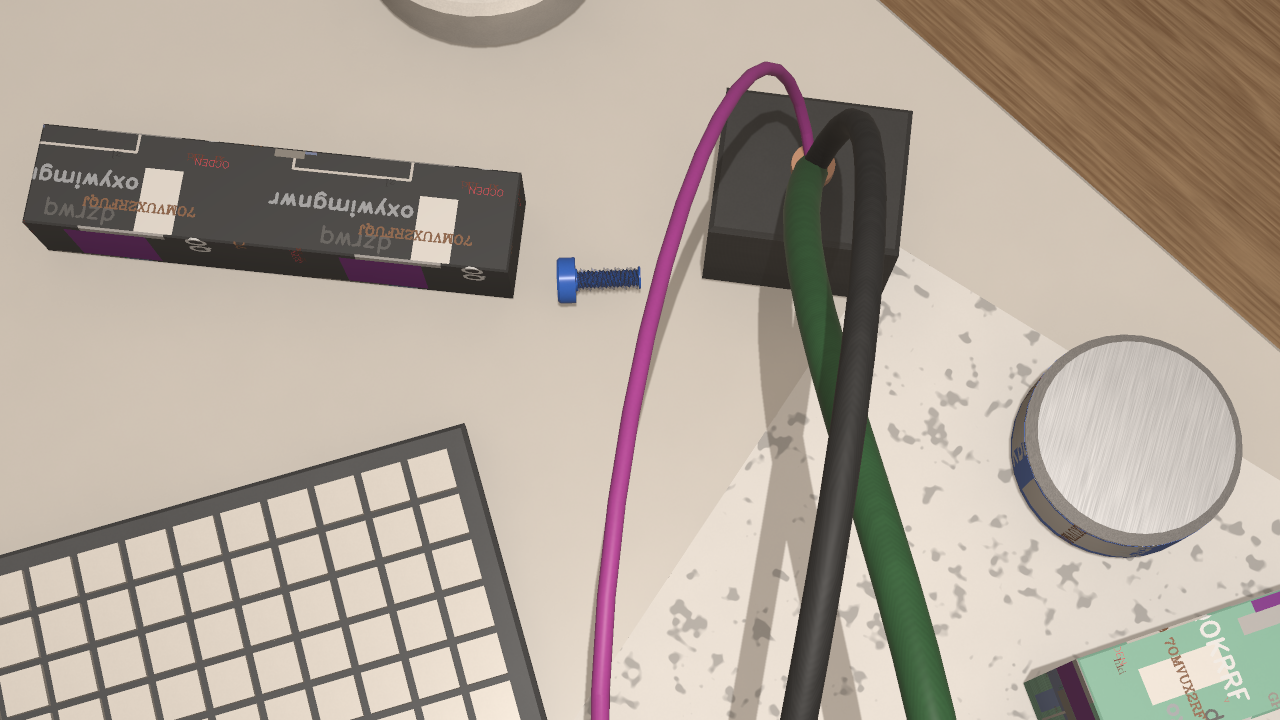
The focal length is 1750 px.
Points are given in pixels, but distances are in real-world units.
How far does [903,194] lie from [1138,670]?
20.1 cm

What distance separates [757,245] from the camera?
0.684m

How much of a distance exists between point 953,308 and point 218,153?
1.014 feet

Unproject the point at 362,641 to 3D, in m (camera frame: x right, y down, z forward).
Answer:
(-0.107, 0.109, 0.674)

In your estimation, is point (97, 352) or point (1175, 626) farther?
point (97, 352)

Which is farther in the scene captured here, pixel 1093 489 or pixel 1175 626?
pixel 1093 489

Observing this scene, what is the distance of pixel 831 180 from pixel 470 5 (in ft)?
0.565

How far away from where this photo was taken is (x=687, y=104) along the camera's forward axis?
0.755 metres

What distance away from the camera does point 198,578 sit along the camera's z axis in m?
0.680

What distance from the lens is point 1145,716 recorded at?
600 millimetres

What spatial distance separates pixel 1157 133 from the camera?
1.410 m

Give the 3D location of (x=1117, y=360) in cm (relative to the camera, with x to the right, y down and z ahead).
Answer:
(18.8, 0.0, 68.8)

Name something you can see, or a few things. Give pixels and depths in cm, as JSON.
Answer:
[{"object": "can", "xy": [1126, 446], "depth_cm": 67.8}]

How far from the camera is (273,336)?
2.379 ft

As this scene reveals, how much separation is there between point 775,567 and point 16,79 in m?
0.387

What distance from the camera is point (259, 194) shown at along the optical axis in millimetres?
705

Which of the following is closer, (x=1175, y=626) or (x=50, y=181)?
(x=1175, y=626)

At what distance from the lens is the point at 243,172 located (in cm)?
70.7
